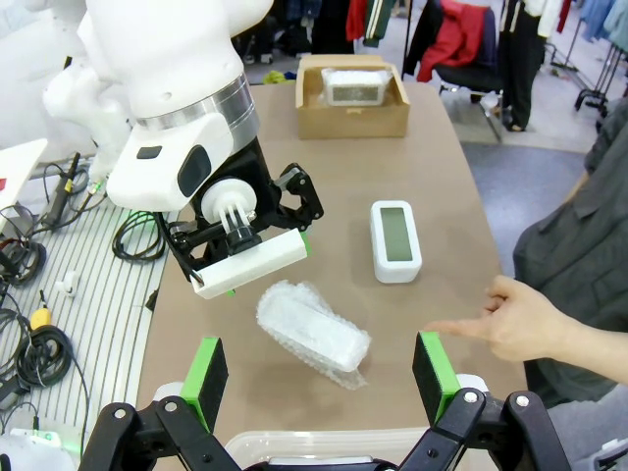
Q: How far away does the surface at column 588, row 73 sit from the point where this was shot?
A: Approximately 276.8 centimeters.
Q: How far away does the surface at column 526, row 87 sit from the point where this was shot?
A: Approximately 193.0 centimeters.
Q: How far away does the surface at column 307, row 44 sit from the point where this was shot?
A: Approximately 275.4 centimeters.
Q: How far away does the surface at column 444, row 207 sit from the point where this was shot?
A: Approximately 65.4 centimeters.
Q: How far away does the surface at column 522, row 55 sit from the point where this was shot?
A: Approximately 176.7 centimeters.
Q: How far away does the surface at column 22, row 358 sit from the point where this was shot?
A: Approximately 60.1 centimeters.
